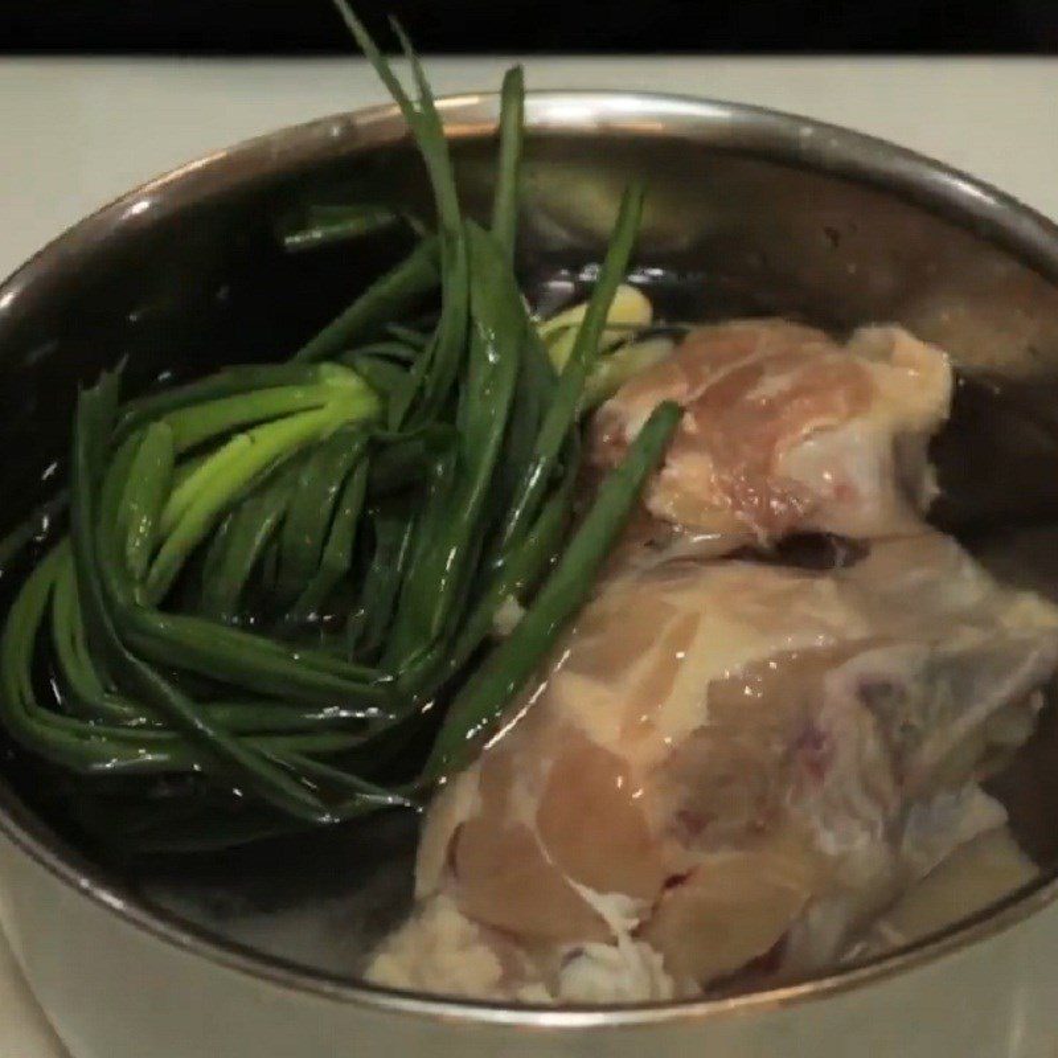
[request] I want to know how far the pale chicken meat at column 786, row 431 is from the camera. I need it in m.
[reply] I'd estimate 0.620 meters.
